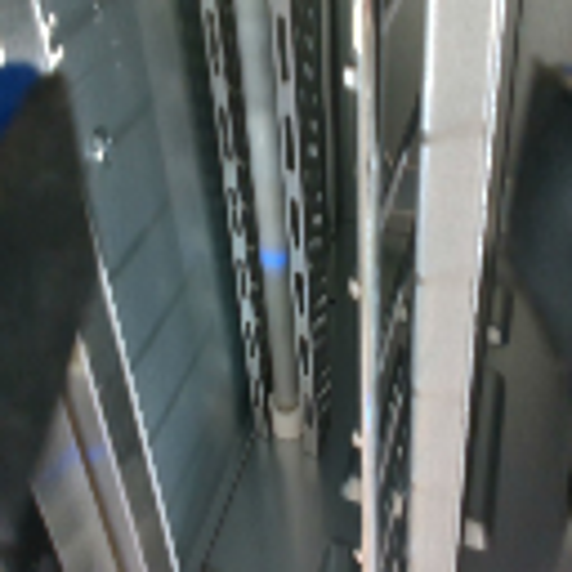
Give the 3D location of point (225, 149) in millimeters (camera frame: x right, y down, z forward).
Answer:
(-22, -36, 198)

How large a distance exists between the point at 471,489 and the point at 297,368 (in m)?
0.08

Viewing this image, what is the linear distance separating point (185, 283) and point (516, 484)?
0.15m

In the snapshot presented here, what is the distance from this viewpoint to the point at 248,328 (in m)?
0.23

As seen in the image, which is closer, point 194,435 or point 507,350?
point 194,435

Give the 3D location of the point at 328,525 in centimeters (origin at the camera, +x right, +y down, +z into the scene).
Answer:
(1.7, 7.2, 22.0)

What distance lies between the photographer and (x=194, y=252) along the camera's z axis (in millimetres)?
189

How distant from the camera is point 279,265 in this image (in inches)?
8.42

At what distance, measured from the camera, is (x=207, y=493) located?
214 millimetres

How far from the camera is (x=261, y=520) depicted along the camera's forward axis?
0.22 m

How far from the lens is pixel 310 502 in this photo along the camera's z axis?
22.6 centimetres

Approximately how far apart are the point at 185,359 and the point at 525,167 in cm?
22.3

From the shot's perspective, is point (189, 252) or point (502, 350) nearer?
point (189, 252)

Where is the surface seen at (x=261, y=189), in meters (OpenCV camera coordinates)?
(-0.009, -0.026, 0.203)

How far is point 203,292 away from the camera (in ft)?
0.65

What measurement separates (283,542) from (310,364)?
5.3cm

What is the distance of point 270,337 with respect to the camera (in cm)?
23.0

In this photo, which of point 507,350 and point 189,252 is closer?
point 189,252

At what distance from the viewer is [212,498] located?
0.22 m

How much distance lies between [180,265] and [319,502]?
97 millimetres
